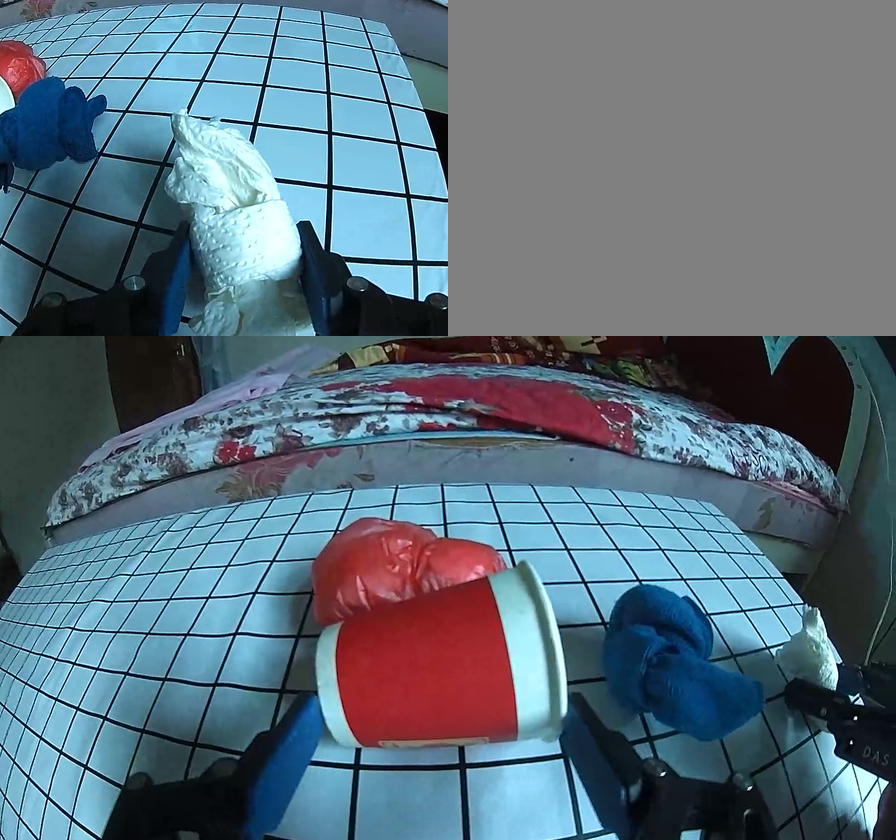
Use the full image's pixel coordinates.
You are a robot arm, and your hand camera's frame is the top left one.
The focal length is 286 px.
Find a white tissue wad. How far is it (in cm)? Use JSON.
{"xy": [240, 231], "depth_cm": 8.8}
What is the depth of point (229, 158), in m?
0.095
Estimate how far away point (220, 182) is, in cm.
9.4
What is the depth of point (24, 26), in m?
0.339
